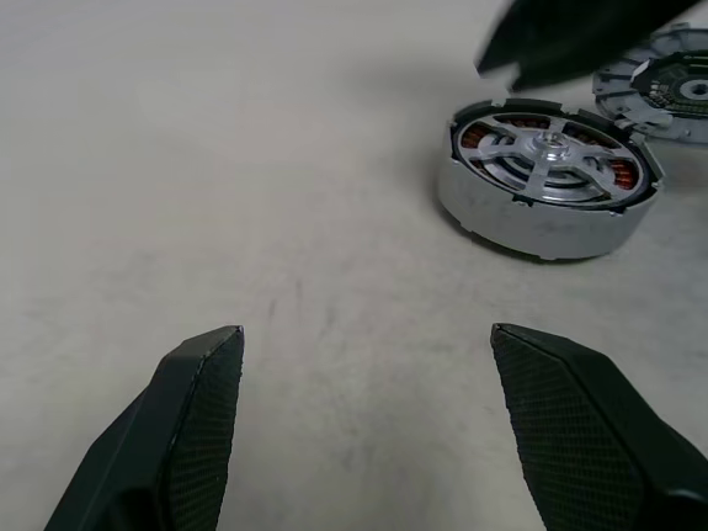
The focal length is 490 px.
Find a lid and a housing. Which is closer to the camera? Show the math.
Lid: at (671, 81), depth: about 22.9 cm
Housing: at (546, 194), depth: about 20.0 cm
Compare the depths: 20.0 < 22.9
Closer: housing
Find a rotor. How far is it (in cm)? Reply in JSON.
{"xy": [552, 145], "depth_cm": 21.3}
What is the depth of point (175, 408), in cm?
6.7
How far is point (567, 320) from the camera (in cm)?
18.7
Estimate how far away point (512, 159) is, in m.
0.215
